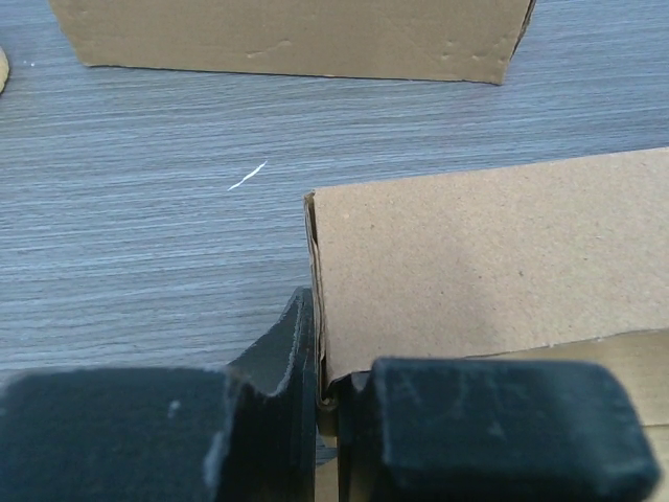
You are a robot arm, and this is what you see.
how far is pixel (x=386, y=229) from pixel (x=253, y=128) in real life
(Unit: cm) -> About 16.2 cm.
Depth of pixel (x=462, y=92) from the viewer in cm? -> Depth: 23.6 cm.
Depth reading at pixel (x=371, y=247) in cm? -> Roughly 9.0 cm from the viewpoint.
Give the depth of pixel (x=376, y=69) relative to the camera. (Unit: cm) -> About 23.7 cm.
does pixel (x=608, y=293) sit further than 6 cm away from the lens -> Yes
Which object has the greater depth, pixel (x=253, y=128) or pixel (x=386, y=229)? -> I think pixel (x=253, y=128).
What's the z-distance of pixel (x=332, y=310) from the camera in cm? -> 8.3 cm.
